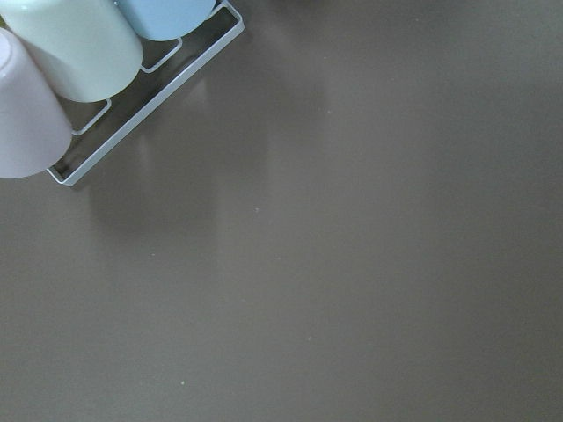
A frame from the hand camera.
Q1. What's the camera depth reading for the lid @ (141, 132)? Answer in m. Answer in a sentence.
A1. I don't see any lid in this image.

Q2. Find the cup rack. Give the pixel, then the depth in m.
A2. (157, 104), 0.383 meters

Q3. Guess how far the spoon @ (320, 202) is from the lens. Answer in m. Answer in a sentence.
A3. There isn't a spoon in this view.

